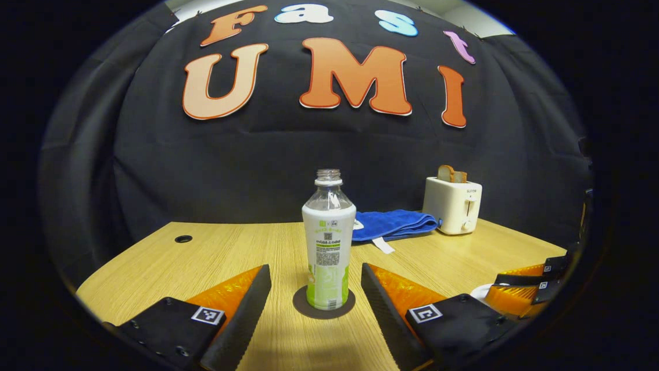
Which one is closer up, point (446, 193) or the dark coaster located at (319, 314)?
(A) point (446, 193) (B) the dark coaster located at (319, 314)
(B) the dark coaster located at (319, 314)
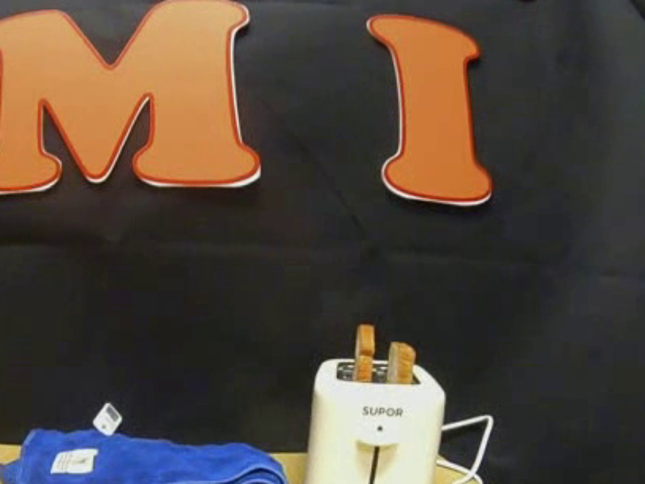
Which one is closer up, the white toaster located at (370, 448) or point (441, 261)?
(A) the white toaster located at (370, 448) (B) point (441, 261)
(A) the white toaster located at (370, 448)
